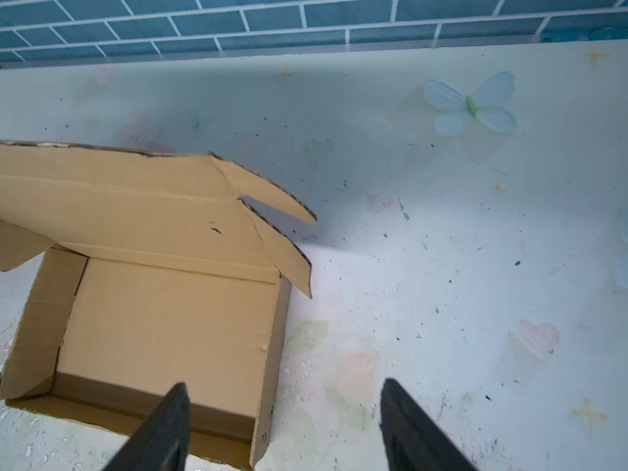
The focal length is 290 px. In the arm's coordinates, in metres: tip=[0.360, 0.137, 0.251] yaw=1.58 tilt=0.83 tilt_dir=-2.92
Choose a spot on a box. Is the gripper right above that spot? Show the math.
Box: pixel (157, 302)
Going straight down, the gripper lands at: (328, 357)
Gap right in the picture ≈ -0.212 m
Gap up in the picture ≈ 0.059 m
Picture right, in the arm's axes = (cos(yaw), sin(yaw)) = (cos(1.58), sin(1.58)) = (-0.009, 1.000)
Picture up, in the arm's axes = (-sin(yaw), cos(yaw)) = (-1.000, -0.009)
Move = gap right × picture right + gap up × picture up = -0.212 × (-0.009, 1.000) + 0.059 × (-1.000, -0.009) = (-0.057, -0.213) m
Goal = tip + move = (0.360, 0.137) + (-0.057, -0.213) = (0.303, -0.076) m
Length of the move = √((-0.057)² + (-0.213)²) = 0.220 m
Lined up (within 0.02 m)? 0.220 ≥ 0.02, so no
